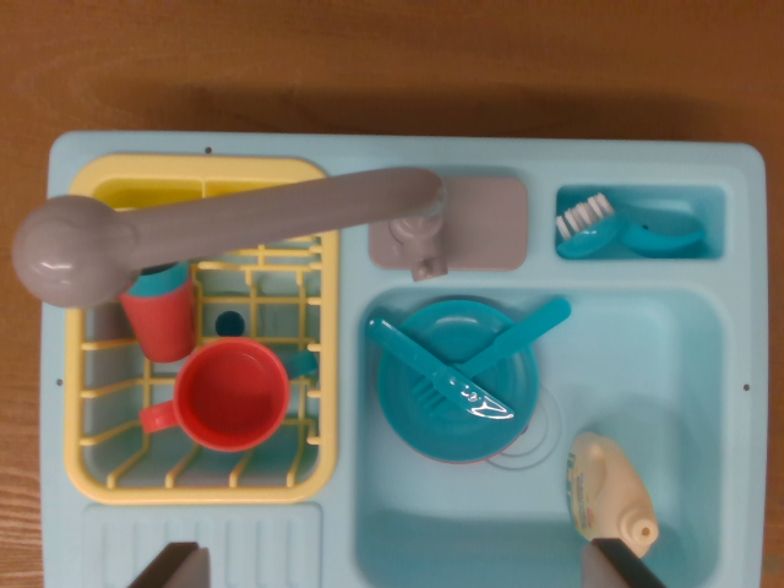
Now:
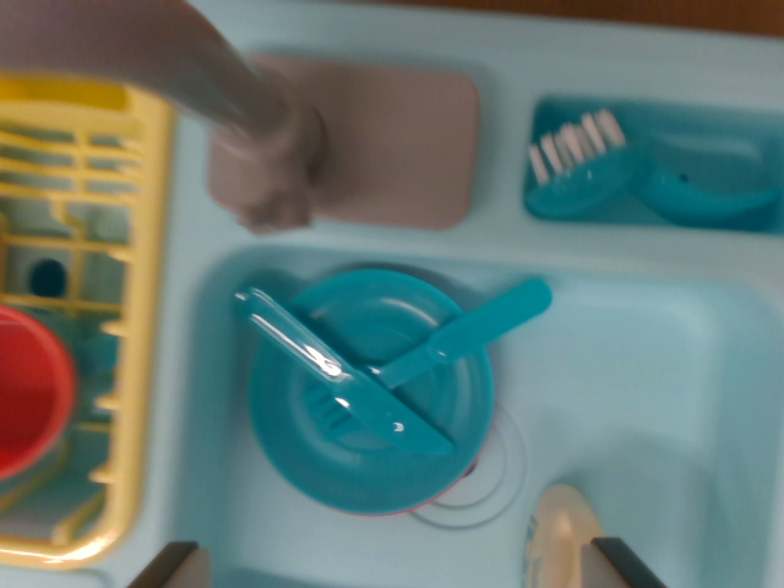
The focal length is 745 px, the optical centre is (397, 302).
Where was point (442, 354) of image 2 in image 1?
[504, 351]
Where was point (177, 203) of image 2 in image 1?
[346, 267]
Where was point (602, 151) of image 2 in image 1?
[601, 218]
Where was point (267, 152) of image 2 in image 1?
[429, 234]
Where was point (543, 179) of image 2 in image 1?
[567, 236]
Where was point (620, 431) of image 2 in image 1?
[620, 394]
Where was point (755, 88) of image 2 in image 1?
[684, 174]
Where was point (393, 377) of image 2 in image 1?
[472, 370]
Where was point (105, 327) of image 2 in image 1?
[305, 347]
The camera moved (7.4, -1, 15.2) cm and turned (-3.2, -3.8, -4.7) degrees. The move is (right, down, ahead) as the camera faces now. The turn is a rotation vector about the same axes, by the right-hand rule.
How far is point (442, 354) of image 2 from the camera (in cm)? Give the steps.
In image 1: (504, 351)
Lens distortion: small
Corrected for the turn = (504, 351) rotated by (3.2, 3.8, 4.7) degrees = (552, 320)
Disparity in x = 552 − 442 = 110 px
Pixels from centre = 552 − 397 = 155 px
Depth = (focal length × move right − pixels from centre × move ahead) / disparity = (745 × 7.4 − 155 × 15.2) / 110 = (5513 − 2356) / 110 = 3157 / 110 = 28.7 cm
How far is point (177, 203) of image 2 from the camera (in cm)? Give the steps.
In image 1: (346, 267)
Lens distortion: small
Corrected for the turn = (346, 267) rotated by (3.2, 3.8, 4.7) degrees = (400, 223)
Disparity in x = 400 − 177 = 223 px
Pixels from centre = 400 − 397 = 3 px
Depth = (focal length × move right − pixels from centre × move ahead) / disparity = (745 × 7.4 − 3 × 15.2) / 223 = (5513 − 45.6) / 223 = 5467.4 / 223 = 24.5 cm
